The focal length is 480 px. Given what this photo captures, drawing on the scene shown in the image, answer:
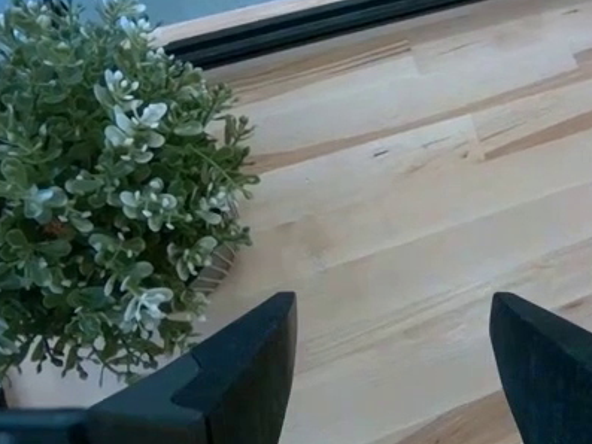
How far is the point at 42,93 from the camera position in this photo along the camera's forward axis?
0.561 feet

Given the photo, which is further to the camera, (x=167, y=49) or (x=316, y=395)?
(x=167, y=49)

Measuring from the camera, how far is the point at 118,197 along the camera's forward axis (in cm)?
18.0

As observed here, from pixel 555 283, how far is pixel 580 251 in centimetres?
3.7

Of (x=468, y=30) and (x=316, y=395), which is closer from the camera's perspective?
(x=316, y=395)

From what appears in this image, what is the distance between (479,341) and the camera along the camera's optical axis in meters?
0.370

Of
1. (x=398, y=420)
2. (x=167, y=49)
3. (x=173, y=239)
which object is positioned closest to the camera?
(x=173, y=239)

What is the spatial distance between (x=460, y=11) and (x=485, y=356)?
0.979 feet

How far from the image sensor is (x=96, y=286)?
0.190m

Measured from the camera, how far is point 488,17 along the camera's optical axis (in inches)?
16.31

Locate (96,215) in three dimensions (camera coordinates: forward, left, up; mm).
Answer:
(190, 73, 2)

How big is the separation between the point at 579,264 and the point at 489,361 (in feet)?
0.375

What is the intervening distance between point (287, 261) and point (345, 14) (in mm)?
212

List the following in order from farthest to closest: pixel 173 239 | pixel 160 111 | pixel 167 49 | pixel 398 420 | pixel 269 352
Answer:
pixel 167 49
pixel 398 420
pixel 173 239
pixel 160 111
pixel 269 352

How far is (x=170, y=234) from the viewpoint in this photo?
205mm

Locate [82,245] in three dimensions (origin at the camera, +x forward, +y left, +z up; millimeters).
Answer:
(192, 79, -9)

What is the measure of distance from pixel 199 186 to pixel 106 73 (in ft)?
0.170

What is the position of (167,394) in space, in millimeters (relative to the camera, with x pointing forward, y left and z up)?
(64, 16, -22)

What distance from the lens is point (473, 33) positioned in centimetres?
41.1

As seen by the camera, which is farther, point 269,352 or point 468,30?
point 468,30

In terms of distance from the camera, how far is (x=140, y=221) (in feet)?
0.634

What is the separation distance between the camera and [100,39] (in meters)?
0.190

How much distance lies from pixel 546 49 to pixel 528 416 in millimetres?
421
